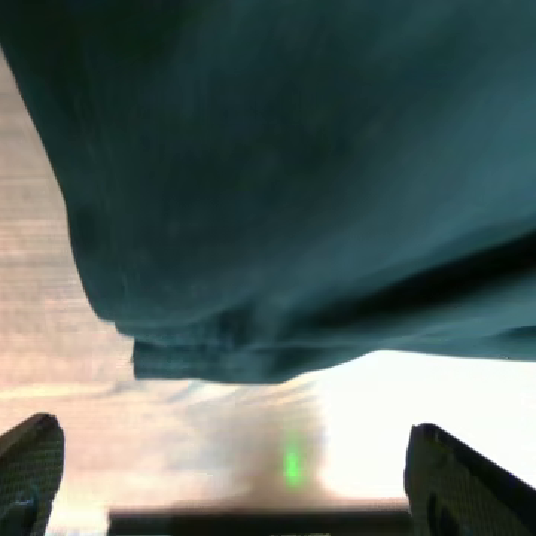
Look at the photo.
Moving straight along its axis, the tool tip reaches the level of the black garment at (x=369, y=176) after 2.6in.
In its own frame, the gripper should go toward the black garment at (x=369, y=176) by 1.5in right and 1.4in up.
